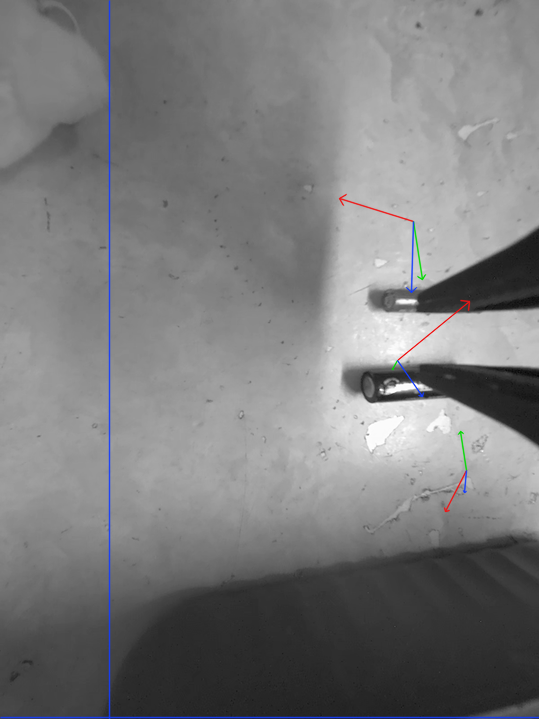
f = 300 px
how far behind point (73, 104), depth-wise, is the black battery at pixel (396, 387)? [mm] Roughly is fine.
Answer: By about 38 millimeters.
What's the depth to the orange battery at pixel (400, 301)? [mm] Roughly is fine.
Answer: 128 millimeters.
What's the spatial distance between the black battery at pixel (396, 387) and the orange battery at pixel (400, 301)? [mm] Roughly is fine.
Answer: ~36 millimeters
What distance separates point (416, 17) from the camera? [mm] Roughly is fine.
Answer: Maybe 127 millimeters.
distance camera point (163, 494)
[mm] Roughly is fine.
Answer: Approximately 130 millimeters.
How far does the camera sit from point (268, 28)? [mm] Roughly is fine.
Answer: About 118 millimeters from the camera.
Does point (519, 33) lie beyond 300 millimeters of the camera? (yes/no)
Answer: no
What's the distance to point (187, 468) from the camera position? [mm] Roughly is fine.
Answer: 131 millimeters from the camera.
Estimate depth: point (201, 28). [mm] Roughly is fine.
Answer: 114 millimeters, roughly.
